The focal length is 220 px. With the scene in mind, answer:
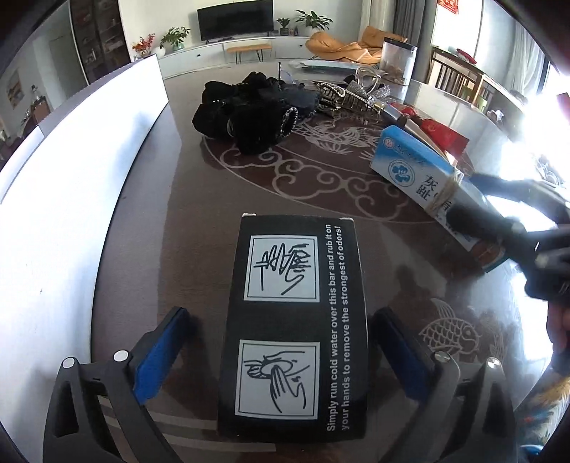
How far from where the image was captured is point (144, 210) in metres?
0.161

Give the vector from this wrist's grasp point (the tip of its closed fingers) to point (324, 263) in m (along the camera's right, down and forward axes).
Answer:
(0.020, -0.028, -0.036)

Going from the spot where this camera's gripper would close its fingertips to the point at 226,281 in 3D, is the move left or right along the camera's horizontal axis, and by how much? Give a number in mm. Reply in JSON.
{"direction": "left", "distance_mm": 31}

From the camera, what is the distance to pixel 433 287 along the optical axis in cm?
12.2

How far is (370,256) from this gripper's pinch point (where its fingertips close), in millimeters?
67

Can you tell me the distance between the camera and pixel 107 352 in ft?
0.333

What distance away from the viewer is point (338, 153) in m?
0.190

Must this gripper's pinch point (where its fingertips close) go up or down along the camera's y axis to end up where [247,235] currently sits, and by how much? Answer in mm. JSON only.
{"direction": "up", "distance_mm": 40}

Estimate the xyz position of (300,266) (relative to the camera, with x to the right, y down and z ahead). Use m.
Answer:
(0.009, 0.008, 0.094)

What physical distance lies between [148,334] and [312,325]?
2.86 inches

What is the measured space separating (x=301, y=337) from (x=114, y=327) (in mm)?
126

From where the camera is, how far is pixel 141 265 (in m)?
0.135

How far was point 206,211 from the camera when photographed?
157mm

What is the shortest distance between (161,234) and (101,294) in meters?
0.069

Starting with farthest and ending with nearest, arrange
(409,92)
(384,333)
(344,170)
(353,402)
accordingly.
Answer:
1. (409,92)
2. (344,170)
3. (384,333)
4. (353,402)

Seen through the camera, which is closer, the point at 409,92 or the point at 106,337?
the point at 106,337

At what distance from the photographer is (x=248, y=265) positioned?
95 mm

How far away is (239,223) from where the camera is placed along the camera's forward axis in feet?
0.494

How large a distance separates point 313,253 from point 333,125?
0.635 feet

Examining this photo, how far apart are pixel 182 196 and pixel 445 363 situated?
0.654 feet

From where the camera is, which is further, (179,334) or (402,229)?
(402,229)

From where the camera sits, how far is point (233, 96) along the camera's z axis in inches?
8.23

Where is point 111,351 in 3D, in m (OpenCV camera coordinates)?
(-0.112, 0.070, 0.103)

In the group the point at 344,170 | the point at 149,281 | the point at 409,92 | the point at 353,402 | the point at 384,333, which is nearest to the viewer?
the point at 353,402

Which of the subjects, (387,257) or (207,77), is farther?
(207,77)

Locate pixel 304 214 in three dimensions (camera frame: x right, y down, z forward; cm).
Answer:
(1.8, -2.3, 15.3)

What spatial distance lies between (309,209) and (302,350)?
4.09 inches
